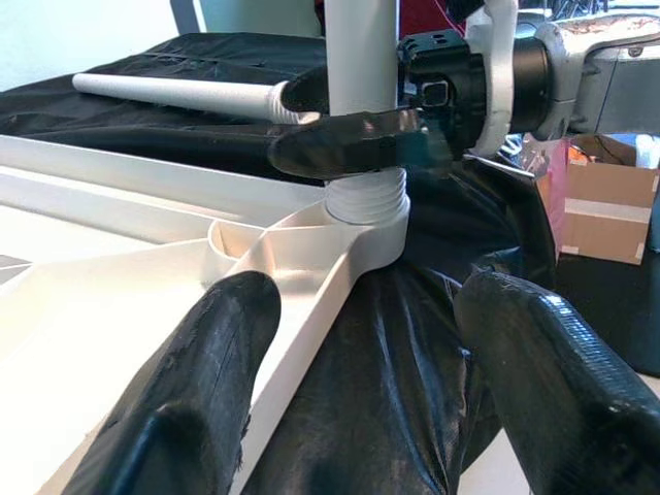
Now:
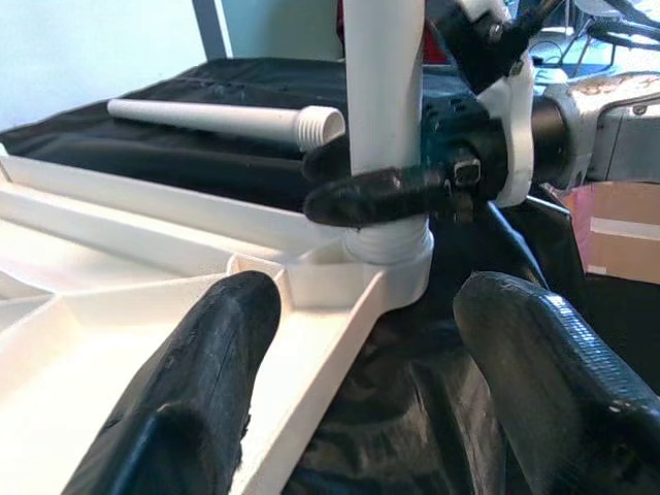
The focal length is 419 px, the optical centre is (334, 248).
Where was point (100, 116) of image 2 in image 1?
[64, 90]
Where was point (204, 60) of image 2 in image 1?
[176, 35]
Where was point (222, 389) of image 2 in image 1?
on the gripper
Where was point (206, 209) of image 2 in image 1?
[180, 180]
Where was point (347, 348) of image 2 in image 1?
[328, 311]
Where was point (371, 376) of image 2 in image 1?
[354, 340]
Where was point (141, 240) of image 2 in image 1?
[112, 212]
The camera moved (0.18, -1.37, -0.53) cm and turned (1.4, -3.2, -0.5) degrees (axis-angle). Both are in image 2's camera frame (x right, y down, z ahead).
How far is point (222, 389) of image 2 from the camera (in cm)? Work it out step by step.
Same point in image 1: it moves with the camera, so can't triangulate
Depth ≈ 6.8 cm
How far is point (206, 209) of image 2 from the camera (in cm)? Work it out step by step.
Same point in image 1: (180, 180)
Lens distortion: small
With the camera's turn undone = (180, 180) rotated by (-1.4, 3.2, 0.5) degrees = (207, 190)
Shift in y = 190 − 209 = -19 px
Pixels from centre = 190 − 248 = -58 px
Depth = (focal length × move down − pixels from centre × move ahead) ÷ shift = (419 × (-1.37) − (-58) × (-0.53)) ÷ (-19) = (-574.03 − 30.74) ÷ (-19) = -604.77 ÷ (-19) = 31.8 cm
